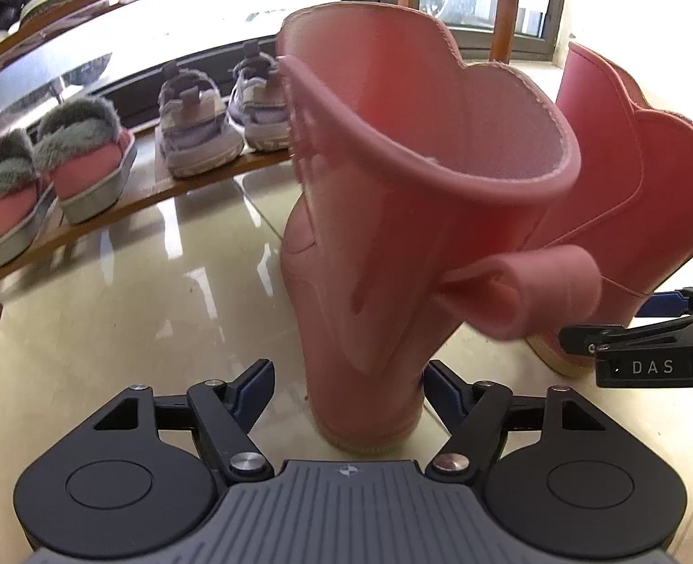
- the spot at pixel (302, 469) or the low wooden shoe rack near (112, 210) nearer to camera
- The spot at pixel (302, 469) is the nearer one.
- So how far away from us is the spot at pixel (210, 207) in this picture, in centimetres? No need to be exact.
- About 35cm.
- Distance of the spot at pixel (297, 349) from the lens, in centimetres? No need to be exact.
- Depth: 24cm.
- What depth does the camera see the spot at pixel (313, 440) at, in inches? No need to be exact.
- Looks like 8in.
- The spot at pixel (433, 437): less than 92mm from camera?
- no
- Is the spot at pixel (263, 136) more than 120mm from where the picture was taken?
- yes
